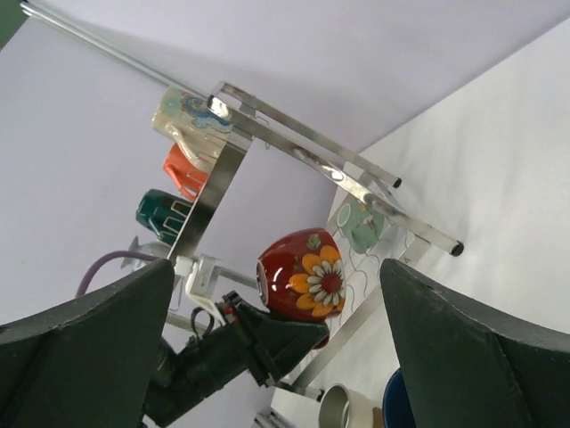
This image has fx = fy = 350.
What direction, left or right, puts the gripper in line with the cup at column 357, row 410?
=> right
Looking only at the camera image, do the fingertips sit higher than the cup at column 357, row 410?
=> yes
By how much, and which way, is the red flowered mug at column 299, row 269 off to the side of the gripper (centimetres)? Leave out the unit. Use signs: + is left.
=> -2.0
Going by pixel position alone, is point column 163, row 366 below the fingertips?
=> yes
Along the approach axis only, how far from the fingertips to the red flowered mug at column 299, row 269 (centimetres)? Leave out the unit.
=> 11.6
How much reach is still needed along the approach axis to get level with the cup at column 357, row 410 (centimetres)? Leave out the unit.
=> 1.7
